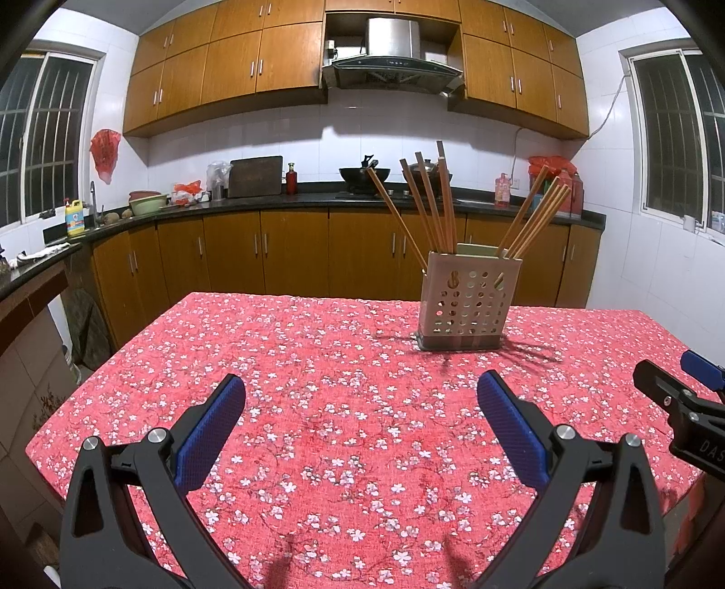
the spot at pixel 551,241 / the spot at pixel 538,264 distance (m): 0.18
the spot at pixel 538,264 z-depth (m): 1.54
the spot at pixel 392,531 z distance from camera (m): 0.15
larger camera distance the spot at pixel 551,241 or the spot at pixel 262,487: spot at pixel 551,241
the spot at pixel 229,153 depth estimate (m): 1.76
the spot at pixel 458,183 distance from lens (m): 1.89
